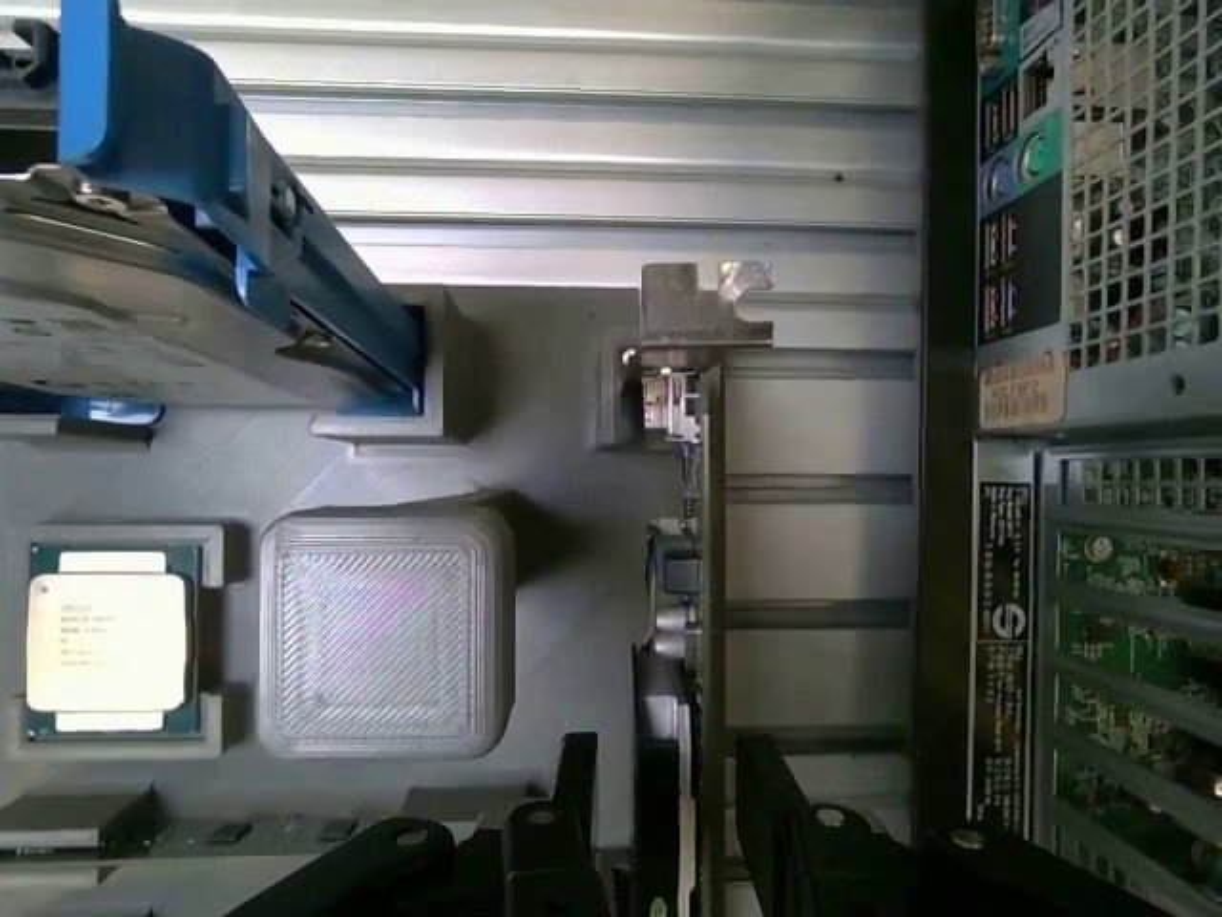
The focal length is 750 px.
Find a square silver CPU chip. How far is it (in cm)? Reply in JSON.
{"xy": [111, 642], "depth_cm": 20.2}
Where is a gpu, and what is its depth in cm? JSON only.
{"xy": [692, 572], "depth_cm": 15.6}
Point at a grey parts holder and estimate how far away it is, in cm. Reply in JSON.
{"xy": [518, 411], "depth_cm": 22.7}
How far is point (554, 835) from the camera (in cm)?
9.0
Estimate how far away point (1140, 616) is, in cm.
17.9
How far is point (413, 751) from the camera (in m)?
0.09
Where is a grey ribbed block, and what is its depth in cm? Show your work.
Location: (382, 619)
Opposite edges: (260, 629), (512, 629)
Span in pixels = 512 − 260 = 252 px
True span ≈ 2.8 cm
Distance = focal length × true span ÷ span in pixels = 750 × 2.8 ÷ 252 = 8.3 cm
